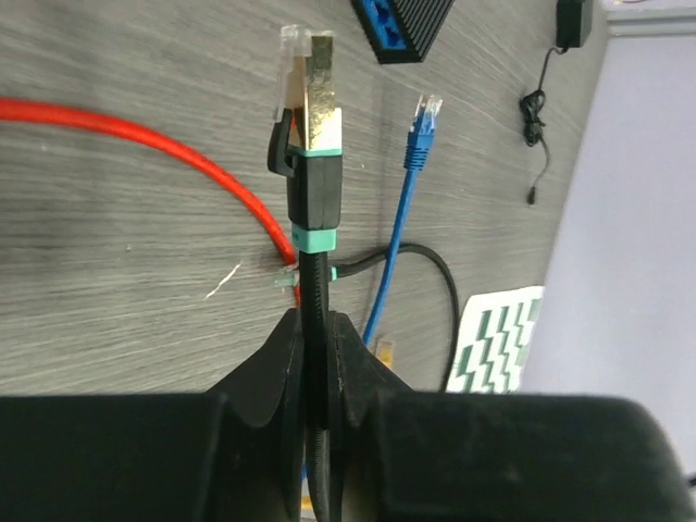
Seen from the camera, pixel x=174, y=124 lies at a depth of 7 inches.
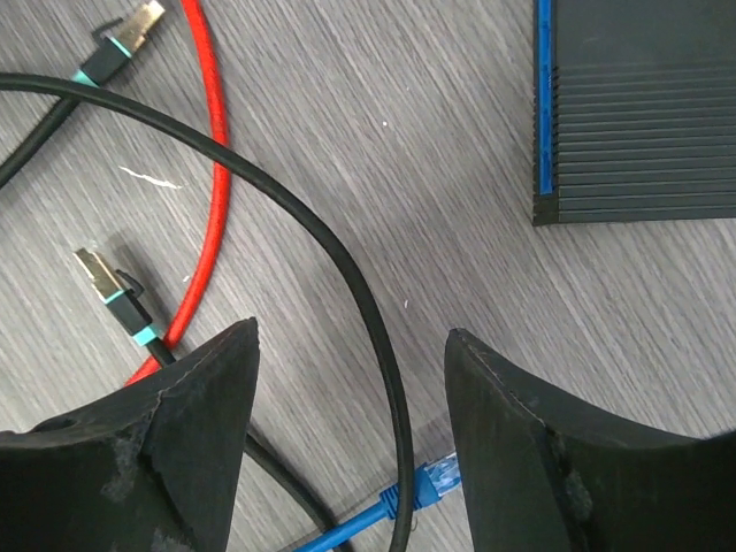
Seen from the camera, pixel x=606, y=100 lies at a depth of 6 inches.
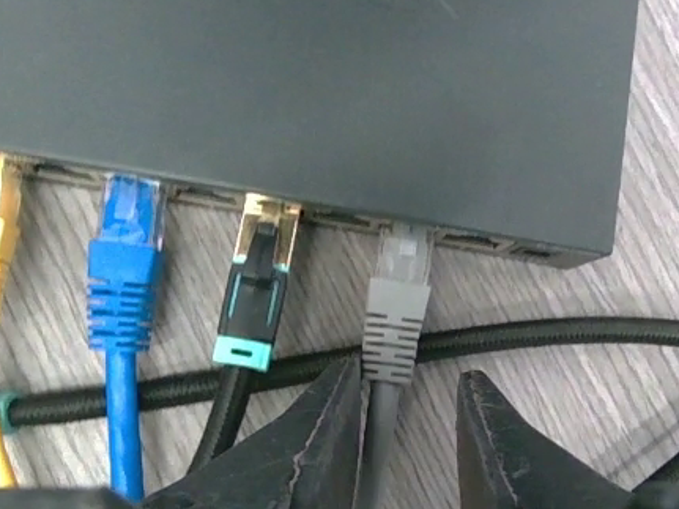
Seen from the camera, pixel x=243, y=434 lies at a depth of 6 inches.
